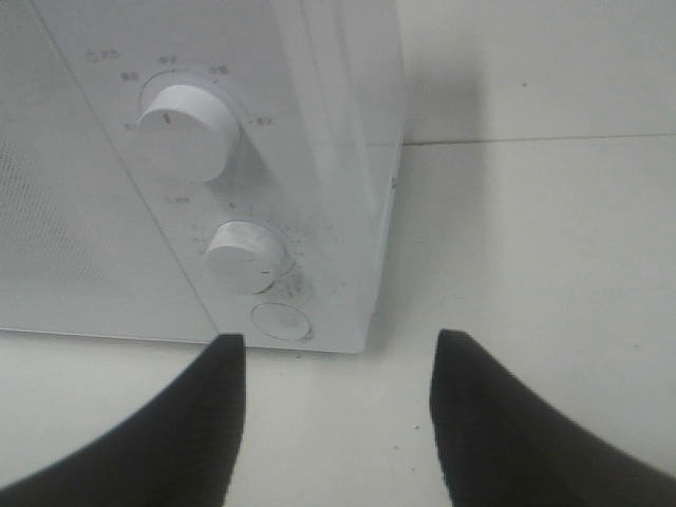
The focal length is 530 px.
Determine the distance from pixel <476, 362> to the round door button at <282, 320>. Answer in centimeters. 21.8
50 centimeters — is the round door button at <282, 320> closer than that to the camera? yes
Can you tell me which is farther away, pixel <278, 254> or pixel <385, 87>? pixel <385, 87>
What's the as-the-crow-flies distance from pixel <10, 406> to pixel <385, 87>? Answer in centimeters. 34.0
